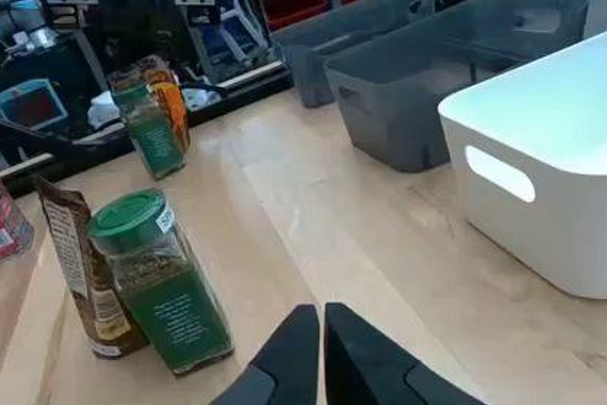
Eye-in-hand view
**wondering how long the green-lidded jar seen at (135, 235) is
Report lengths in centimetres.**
11.0 cm

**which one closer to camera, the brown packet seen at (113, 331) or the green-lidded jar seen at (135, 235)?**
The green-lidded jar

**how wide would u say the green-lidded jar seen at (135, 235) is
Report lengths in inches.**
1.7 in

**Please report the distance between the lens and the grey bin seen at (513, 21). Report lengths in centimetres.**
45.7 cm

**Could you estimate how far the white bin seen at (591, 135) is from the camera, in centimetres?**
34.0 cm

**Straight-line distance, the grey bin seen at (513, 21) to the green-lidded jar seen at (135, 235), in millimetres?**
433 mm

